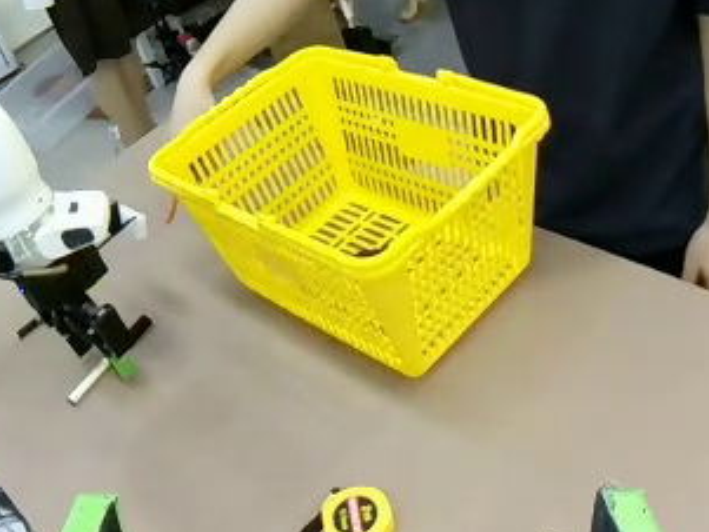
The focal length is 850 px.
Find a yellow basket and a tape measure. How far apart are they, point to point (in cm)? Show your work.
Yellow basket: at (363, 189), depth ~ 103.1 cm
Tape measure: at (354, 519), depth ~ 68.6 cm
Difference in the image plane ~ 29.5 cm
Depth difference = 103.1 - 68.6 = 34.5 cm
Total distance = sqrt(difference in the image plane**2 + depth difference**2) = sqrt(29.5**2 + 34.5**2) = 45.4 cm
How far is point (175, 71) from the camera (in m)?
3.52
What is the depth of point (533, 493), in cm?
68.0
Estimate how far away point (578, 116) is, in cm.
91.0
